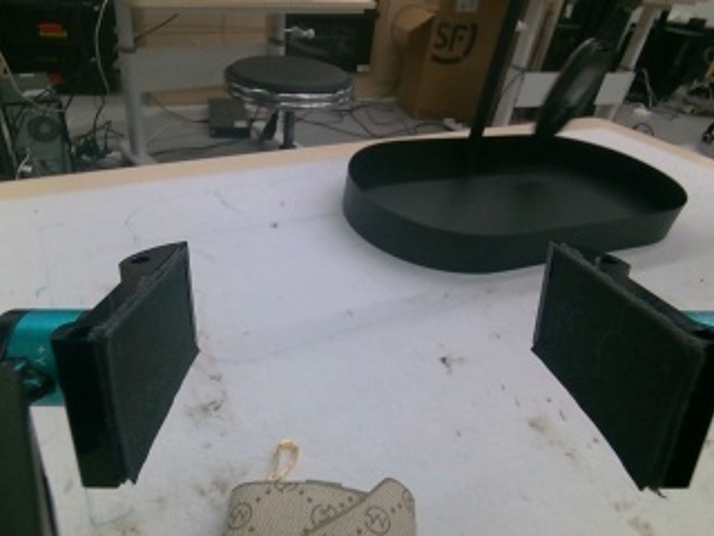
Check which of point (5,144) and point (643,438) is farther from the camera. point (5,144)
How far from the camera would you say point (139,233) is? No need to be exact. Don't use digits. one foot
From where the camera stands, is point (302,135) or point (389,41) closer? point (302,135)
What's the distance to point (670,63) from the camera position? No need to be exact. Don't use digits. eleven feet
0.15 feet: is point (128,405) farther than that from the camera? yes
